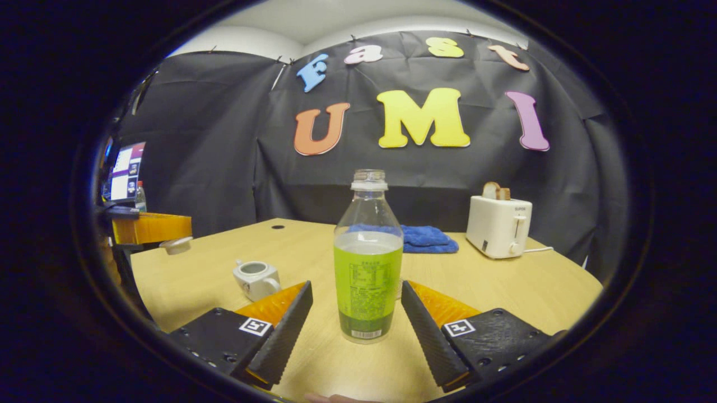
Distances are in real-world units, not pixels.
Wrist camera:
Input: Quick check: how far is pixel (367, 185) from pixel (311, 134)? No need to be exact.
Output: About 83 cm
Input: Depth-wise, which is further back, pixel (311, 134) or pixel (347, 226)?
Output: Pixel (311, 134)
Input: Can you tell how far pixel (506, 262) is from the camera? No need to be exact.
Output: About 32 cm
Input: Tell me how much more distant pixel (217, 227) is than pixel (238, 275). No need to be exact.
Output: About 54 cm
